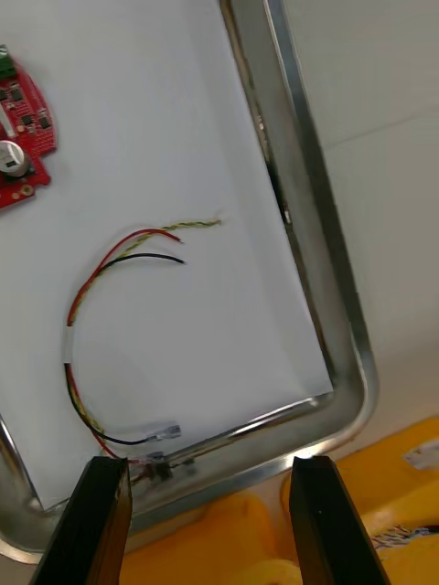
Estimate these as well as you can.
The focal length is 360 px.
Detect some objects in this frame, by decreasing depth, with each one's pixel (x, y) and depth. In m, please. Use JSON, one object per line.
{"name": "yellow plastic object", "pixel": [235, 534], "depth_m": 0.234}
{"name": "wire harness", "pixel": [122, 251], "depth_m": 0.222}
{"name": "yellow plastic object", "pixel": [387, 492], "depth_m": 0.222}
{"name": "white paper sheet", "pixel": [146, 98], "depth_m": 0.211}
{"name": "yellow plastic object", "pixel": [273, 572], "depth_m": 0.200}
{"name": "metal tray", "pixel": [262, 44], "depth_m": 0.198}
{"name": "red circuit board", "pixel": [26, 119], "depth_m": 0.198}

